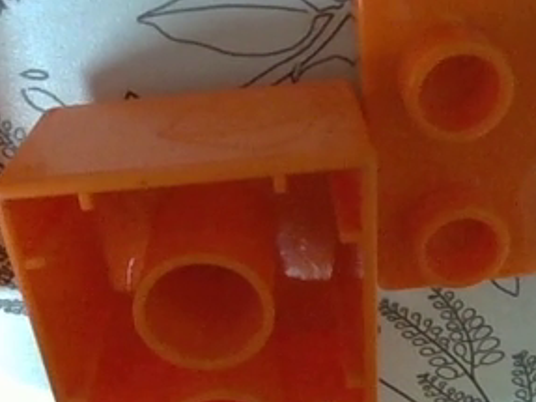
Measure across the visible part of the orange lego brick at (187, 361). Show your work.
Real size ≈ 3.1 cm
Endpoints: (48, 367), (375, 355)
Size in pixels = sqrt((375 - 48)^2 + (367 - 355)^2) = 327 px
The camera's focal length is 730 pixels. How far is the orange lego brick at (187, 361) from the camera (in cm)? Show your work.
Depth = focal length * real size / size in pixels = 730 * 3.1 / 327 = 6.9 cm
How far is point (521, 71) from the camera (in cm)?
6.6
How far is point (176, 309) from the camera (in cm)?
7.2
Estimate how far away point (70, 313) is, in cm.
7.3
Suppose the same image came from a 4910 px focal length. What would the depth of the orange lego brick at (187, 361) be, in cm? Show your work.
Depth = focal length * real size / size in pixels = 4910 * 3.1 / 327 = 46.5 cm
